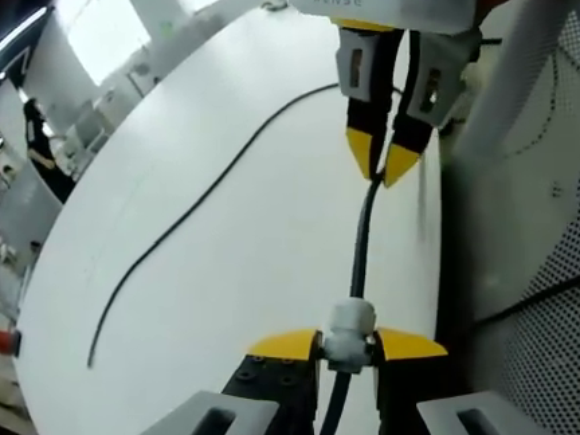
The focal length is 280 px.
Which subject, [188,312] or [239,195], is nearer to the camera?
[188,312]

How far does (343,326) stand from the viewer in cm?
10.9

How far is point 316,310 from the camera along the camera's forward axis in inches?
9.41

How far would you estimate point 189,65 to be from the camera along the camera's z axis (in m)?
1.08

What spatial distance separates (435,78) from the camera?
121mm

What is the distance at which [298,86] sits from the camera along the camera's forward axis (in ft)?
1.62

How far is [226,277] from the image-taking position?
304 mm

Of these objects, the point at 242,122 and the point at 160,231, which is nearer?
the point at 160,231

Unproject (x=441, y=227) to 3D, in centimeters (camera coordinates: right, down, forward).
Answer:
(13.5, 1.0, 23.1)

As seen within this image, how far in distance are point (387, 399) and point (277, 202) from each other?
0.927ft

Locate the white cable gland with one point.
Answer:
(349, 329)

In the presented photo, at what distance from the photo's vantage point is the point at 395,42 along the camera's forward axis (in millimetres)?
135

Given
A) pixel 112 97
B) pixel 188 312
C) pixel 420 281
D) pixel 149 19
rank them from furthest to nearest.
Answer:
pixel 112 97
pixel 149 19
pixel 188 312
pixel 420 281

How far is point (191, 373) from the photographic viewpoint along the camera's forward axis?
0.25m

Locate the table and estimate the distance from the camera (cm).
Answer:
[246, 226], 33.5 cm

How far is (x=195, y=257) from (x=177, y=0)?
2.69m

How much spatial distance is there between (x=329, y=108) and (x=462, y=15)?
1.168ft

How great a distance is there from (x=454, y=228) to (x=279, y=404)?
0.23 metres

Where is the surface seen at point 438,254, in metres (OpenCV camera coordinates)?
(0.124, 0.033, 0.216)
